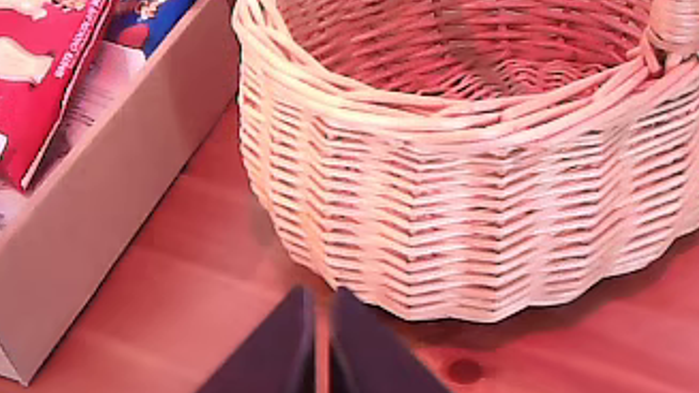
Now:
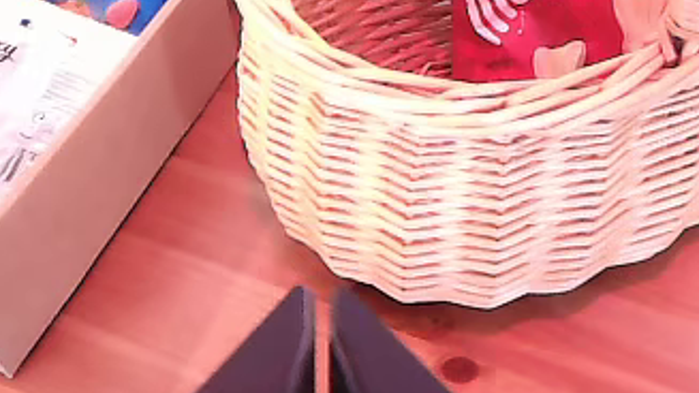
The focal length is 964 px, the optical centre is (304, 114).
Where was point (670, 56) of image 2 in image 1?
[654, 68]
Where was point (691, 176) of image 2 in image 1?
[680, 184]
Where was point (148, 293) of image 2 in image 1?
[162, 304]
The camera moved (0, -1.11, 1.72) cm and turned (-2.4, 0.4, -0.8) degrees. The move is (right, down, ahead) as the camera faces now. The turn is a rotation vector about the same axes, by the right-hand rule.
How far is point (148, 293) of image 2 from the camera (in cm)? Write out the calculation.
Same point in image 1: (162, 304)
Lens distortion: small
Without the rotation = (162, 304) rotated by (2.4, -0.4, 0.8) degrees = (154, 261)
Disparity in y = 261 - 293 = -32 px
Pixels from centre = 261 - 114 = 147 px
Depth = (focal length × move down - pixels from centre × move ahead) / disparity = (964 × (-1.11) - 147 × 1.72) / (-32) = (-1070.04 - 252.84) / (-32) = -1322.88 / (-32) = 41.3 cm
